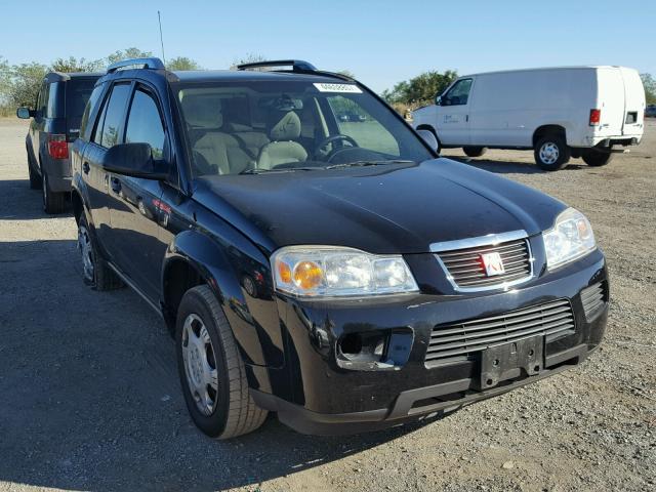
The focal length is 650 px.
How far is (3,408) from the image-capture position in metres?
3.63

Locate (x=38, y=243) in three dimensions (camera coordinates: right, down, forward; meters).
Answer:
(-3.39, -0.03, 7.60)

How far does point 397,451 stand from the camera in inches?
123

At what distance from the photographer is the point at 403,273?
264 centimetres

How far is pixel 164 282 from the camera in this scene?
3.62 meters

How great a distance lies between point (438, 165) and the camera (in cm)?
398

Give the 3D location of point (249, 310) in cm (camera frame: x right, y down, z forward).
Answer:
(-33, 27, 274)

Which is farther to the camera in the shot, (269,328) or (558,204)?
(558,204)

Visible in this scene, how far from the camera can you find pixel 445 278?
8.71 feet

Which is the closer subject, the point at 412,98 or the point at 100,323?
the point at 100,323

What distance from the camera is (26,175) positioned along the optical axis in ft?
44.4

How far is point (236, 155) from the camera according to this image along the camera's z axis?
12.2ft

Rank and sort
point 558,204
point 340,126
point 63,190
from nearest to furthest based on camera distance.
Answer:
1. point 558,204
2. point 340,126
3. point 63,190

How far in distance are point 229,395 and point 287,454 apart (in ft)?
1.54

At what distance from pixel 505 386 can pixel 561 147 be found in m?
12.8

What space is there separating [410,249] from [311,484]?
114cm

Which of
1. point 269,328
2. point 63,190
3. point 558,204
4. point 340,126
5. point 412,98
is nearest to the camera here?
point 269,328

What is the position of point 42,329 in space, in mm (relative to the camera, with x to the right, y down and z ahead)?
(-2134, 624, 4855)

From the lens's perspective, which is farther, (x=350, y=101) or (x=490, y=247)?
(x=350, y=101)

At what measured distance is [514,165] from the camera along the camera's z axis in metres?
16.2

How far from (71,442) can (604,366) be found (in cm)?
309

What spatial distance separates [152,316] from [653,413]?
11.6 feet

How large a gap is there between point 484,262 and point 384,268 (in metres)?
0.43
